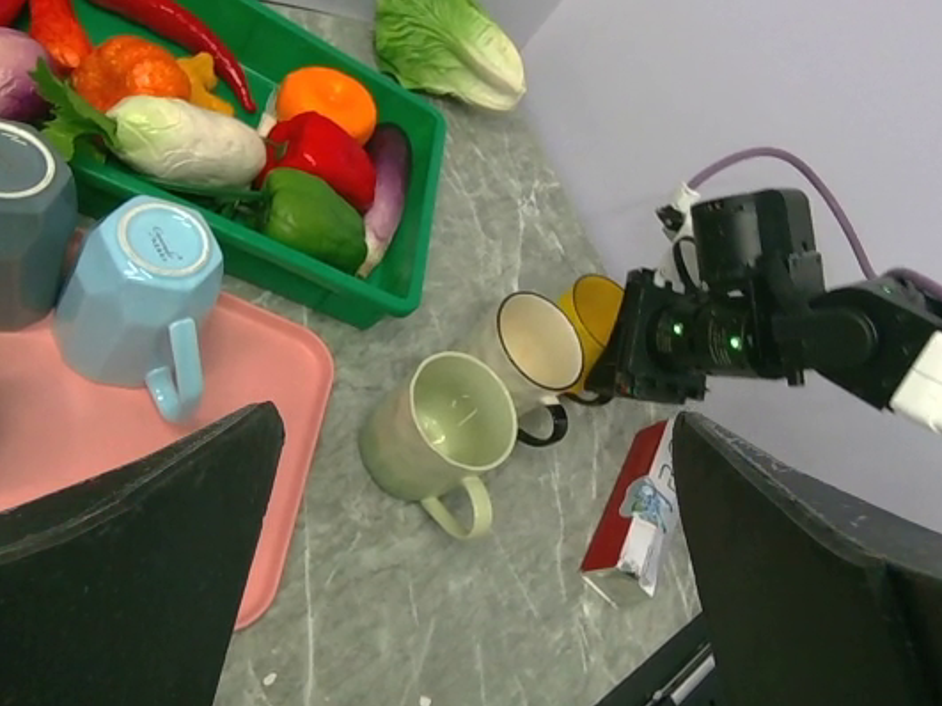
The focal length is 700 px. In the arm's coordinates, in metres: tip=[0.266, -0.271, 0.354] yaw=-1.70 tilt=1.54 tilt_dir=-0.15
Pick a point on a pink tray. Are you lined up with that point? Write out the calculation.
Pink tray: at (64, 430)
Where the gripper would land, going straight down: (122, 678)
Offset right in the image ≈ -0.075 m
Offset up in the image ≈ 0.123 m
Image right, in the arm's axes = (cos(yaw), sin(yaw)) = (cos(-1.70), sin(-1.70)) = (-0.129, -0.992)
Image up, in the arm's axes = (-sin(yaw), cos(yaw)) = (0.992, -0.129)
Move = offset right * image right + offset up * image up = -0.075 * (-0.129, -0.992) + 0.123 * (0.992, -0.129) = (0.132, 0.059) m
Goal = tip + move = (0.266, -0.271) + (0.132, 0.059) = (0.398, -0.212) m
Length of the move = sqrt(0.132^2 + 0.059^2) = 0.145 m
Lined up (within 0.02 m)? 0.145 >= 0.02, so no
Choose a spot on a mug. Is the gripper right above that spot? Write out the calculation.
Mug: at (442, 430)
Where the gripper would land, going straight down: (122, 678)
Offset right in the image ≈ 0.170 m
Offset up in the image ≈ 0.202 m
Image right, in the arm's axes = (cos(yaw), sin(yaw)) = (cos(-1.70), sin(-1.70)) = (-0.129, -0.992)
Image up, in the arm's axes = (-sin(yaw), cos(yaw)) = (0.992, -0.129)
Move = offset right * image right + offset up * image up = 0.170 * (-0.129, -0.992) + 0.202 * (0.992, -0.129) = (0.178, -0.195) m
Goal = tip + move = (0.266, -0.271) + (0.178, -0.195) = (0.444, -0.466) m
Length of the move = sqrt(0.178^2 + (-0.195)^2) = 0.264 m
Lined up (within 0.02 m)? 0.264 >= 0.02, so no
